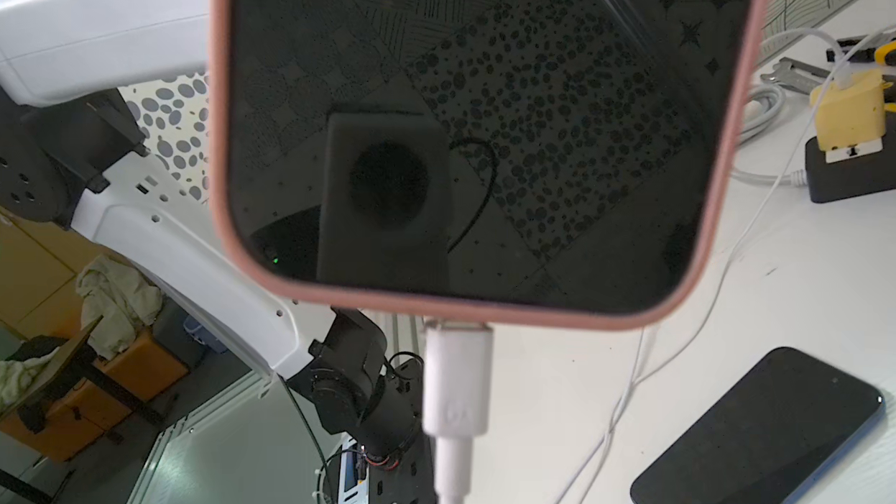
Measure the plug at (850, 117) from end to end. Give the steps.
Actual size: about 5.2 cm
Edge pixels: (845, 87), (857, 154)
Apparent size = sqrt((857 - 845)^2 + (154 - 87)^2) = 68 px
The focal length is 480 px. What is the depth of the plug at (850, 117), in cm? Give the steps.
Depth = focal length * actual size / apparent size = 480 * 5.2 / 68 = 36.7 cm
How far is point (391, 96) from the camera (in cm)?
7.0
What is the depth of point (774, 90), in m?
0.486
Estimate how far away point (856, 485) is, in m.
0.270
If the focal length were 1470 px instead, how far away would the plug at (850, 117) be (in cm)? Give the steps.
Depth = focal length * actual size / apparent size = 1470 * 5.2 / 68 = 112.4 cm
